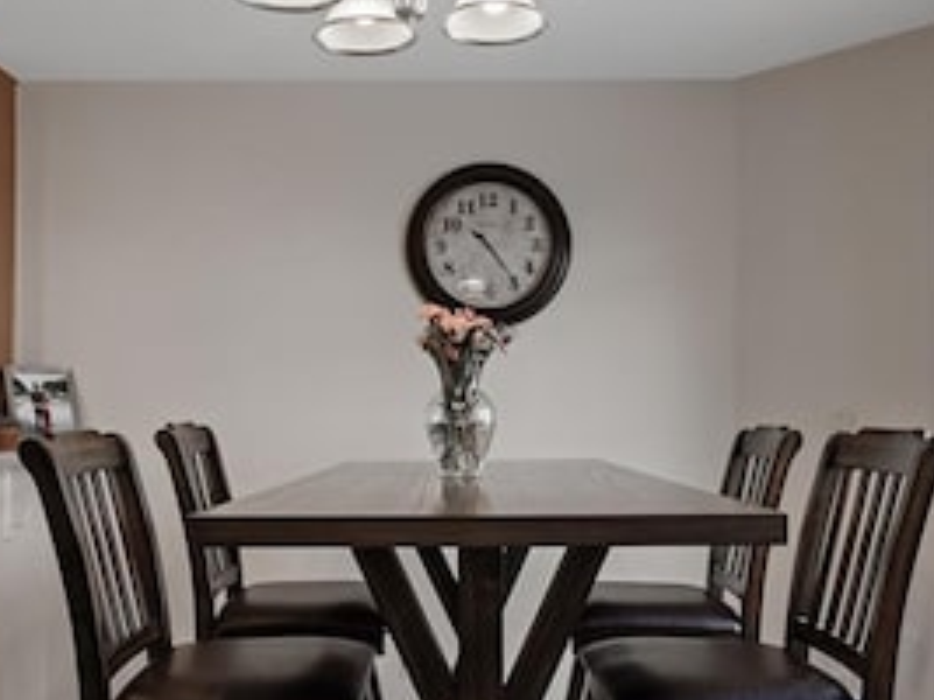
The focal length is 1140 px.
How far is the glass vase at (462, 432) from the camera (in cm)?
253.9
